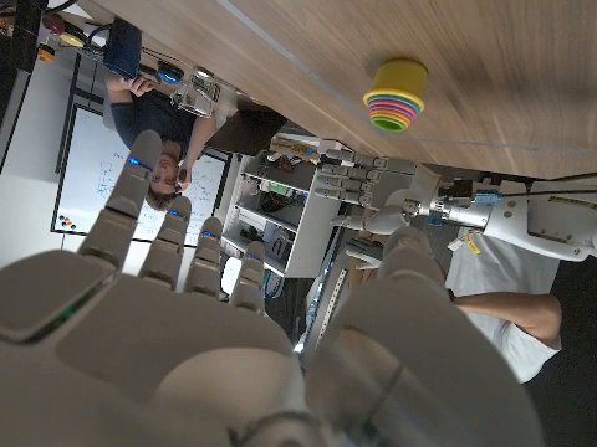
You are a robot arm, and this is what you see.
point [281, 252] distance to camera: 241.9 cm.
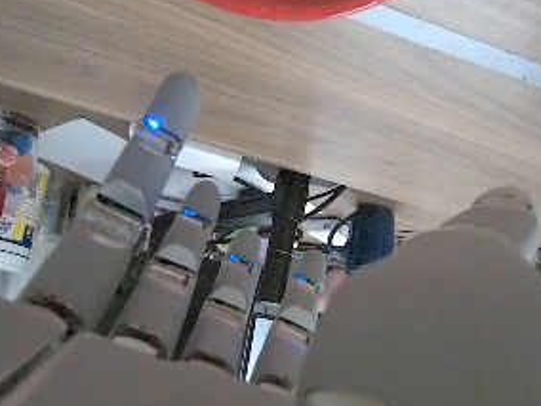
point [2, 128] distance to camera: 68.1 cm.
